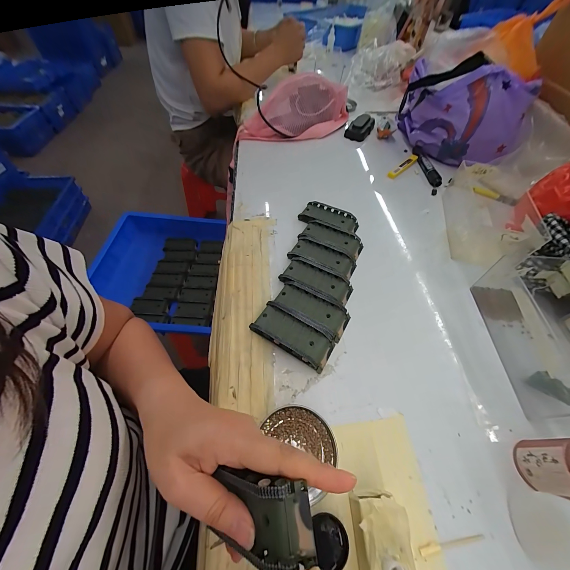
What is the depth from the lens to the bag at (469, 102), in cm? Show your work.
Edges: (407, 88), (520, 129)
Actual size parallel to the image plane ≈ 24.8 cm
Size in pixels = √((520 − 407)² + (129 − 88)²) = 120 px
Focal length ≈ 250 px
Depth = focal length × actual size / size in pixels = 250 × 24.8 / 120 = 51.7 cm
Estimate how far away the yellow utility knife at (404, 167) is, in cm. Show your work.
Edges: (388, 177), (417, 155)
Actual size parallel to the image plane ≈ 7.8 cm
Size in pixels = √((417 − 388)² + (177 − 155)²) = 36 px
Depth = focal length × actual size / size in pixels = 250 × 7.8 / 36 = 54.2 cm
